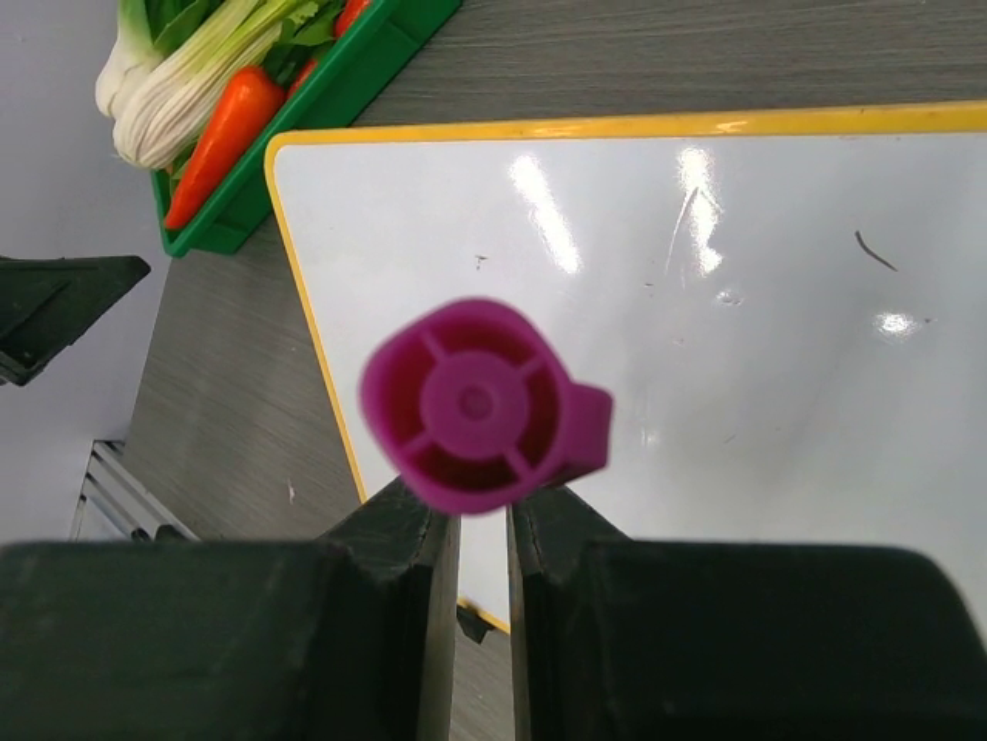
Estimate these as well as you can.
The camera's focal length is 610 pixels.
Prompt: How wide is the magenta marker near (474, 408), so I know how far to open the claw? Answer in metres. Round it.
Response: Just about 0.02m.

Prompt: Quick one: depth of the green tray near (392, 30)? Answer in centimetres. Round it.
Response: The camera is 45cm from the green tray near (392, 30).

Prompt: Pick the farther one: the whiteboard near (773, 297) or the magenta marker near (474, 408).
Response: I'd go with the whiteboard.

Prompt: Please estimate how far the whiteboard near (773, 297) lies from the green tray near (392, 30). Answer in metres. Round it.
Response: That's roughly 0.40m.

